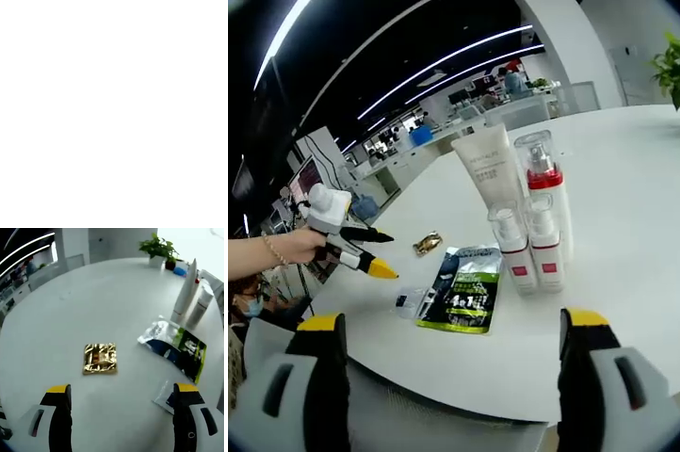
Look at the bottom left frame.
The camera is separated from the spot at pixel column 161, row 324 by 21.8 cm.
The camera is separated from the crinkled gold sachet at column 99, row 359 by 17.9 cm.
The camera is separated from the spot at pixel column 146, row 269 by 55.1 cm.
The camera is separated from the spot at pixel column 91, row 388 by 14.9 cm.
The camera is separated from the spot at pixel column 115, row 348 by 19.1 cm.
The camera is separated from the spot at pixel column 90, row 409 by 12.7 cm.
